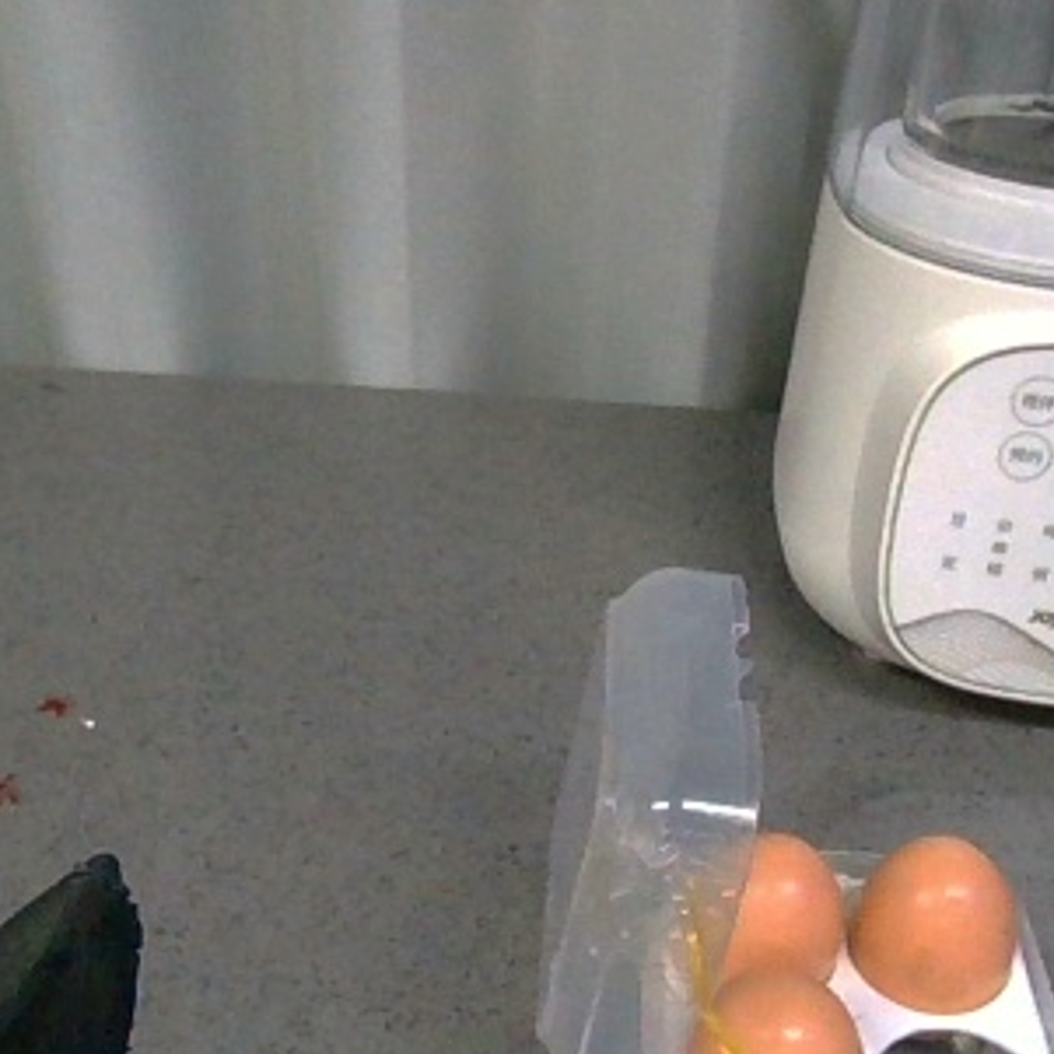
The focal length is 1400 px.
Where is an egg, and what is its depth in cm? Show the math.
Pixel: (936, 919)
Edge pixels: (911, 1007), (966, 841)
Apparent size = √((966 − 911)² + (1007 − 841)²) = 175 px
True size ≈ 4.6 cm
Distance = focal length × true size / apparent size = 1400 × 4.6 / 175 = 36.8 cm
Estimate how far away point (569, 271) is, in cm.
68.7
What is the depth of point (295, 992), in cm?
38.9
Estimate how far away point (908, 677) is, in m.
0.54
